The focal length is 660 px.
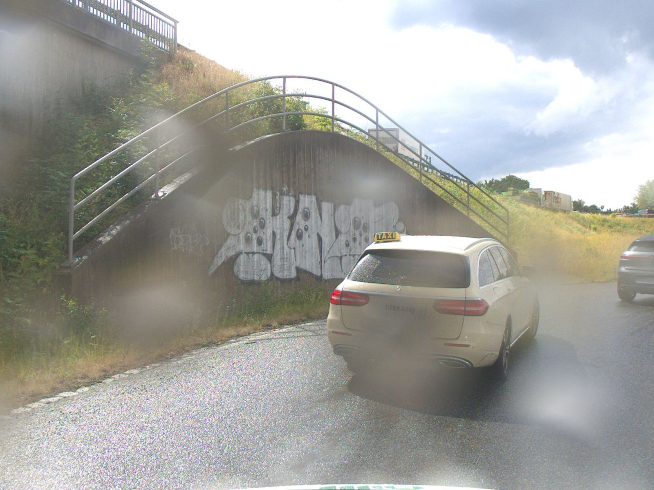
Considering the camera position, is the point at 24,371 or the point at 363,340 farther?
the point at 24,371

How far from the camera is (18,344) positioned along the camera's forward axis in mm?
8732

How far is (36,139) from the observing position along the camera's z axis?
14.7m

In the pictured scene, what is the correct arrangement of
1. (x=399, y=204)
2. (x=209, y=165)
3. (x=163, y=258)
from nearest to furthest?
1. (x=163, y=258)
2. (x=209, y=165)
3. (x=399, y=204)

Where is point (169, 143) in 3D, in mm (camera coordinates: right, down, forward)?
(-3386, -2101, 14283)

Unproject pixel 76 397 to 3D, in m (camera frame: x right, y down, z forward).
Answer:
(-2.36, 1.37, 6.26)

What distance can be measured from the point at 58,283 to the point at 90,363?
2638 mm

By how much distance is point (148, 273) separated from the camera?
1097 cm

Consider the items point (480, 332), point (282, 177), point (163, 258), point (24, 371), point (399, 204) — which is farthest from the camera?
point (399, 204)

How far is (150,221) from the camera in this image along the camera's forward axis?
1102 cm

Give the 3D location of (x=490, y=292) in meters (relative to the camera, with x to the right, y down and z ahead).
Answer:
(1.62, 0.45, 6.52)

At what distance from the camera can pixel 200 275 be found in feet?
39.6

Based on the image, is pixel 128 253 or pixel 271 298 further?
pixel 271 298

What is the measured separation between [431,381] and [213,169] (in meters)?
7.56

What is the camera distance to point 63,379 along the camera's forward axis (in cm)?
672

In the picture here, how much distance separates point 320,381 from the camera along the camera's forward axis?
6.58m

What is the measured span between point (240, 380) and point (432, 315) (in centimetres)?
211

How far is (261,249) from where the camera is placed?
45.0ft

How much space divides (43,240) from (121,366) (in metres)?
4.08

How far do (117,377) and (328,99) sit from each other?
10.4 meters

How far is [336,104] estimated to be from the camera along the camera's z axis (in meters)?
16.3

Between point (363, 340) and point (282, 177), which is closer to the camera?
point (363, 340)

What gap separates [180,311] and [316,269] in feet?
16.9
